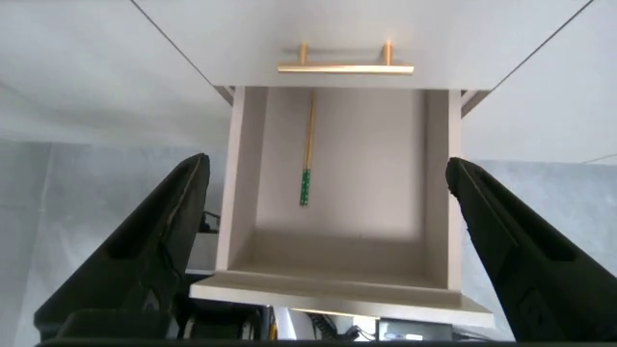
### how far the gold handle near (344, 67) from point (337, 203)
Measure in metres. Answer in a sentence.
In the real scene, the gold handle near (344, 67) and point (337, 203) are separated by 0.322 meters, point to point.

### how far point (427, 164) from point (422, 276)
Measure in metres. Answer in a sentence.
In the real scene, point (427, 164) and point (422, 276) are separated by 0.200 meters, point to point.

### how far point (442, 54) from point (235, 291)
Measure in metres. Answer in a sentence.
In the real scene, point (442, 54) and point (235, 291) are separated by 0.373 meters, point to point.

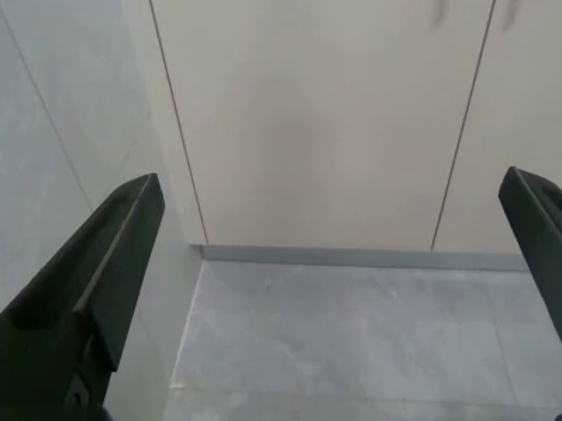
### how far the floor near (344, 342) from the doors near (316, 89)
Measure in metres. Answer in a sentence.
In the real scene, the floor near (344, 342) and the doors near (316, 89) are separated by 0.444 meters, point to point.

### how far point (409, 88) from point (275, 371)
Measure in metres. Answer in a sentence.
In the real scene, point (409, 88) and point (275, 371) are separated by 0.501 meters, point to point.

### how far point (303, 34) from point (300, 21)
Measure in metres. Answer in a sentence.
In the real scene, point (303, 34) and point (300, 21) are separated by 0.016 meters, point to point.

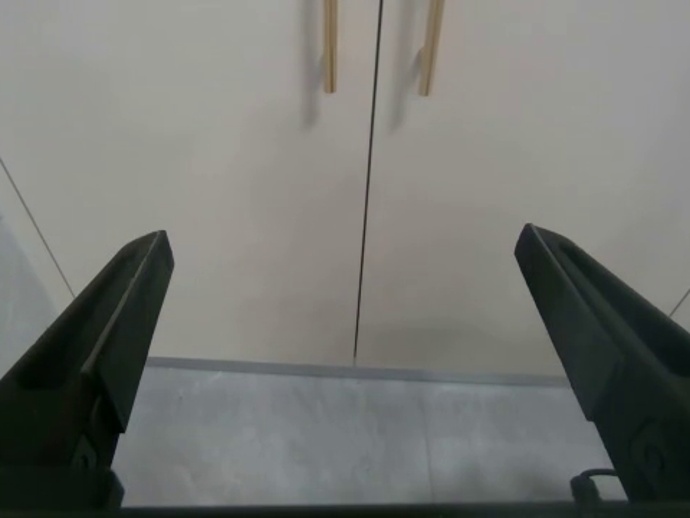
### how far point (135, 138) from the double cabinet doors near (373, 216)
Measure in metres. Answer in a sentence.
In the real scene, point (135, 138) and the double cabinet doors near (373, 216) are separated by 0.259 meters, point to point.

### how far point (75, 102) from point (677, 213)
Measure in metres. Answer in a sentence.
In the real scene, point (75, 102) and point (677, 213) are separated by 0.628 meters, point to point.

### how far point (604, 35) from point (278, 298)
Measure in metres. Answer in a sentence.
In the real scene, point (604, 35) and point (278, 298) are separated by 0.436 meters, point to point.

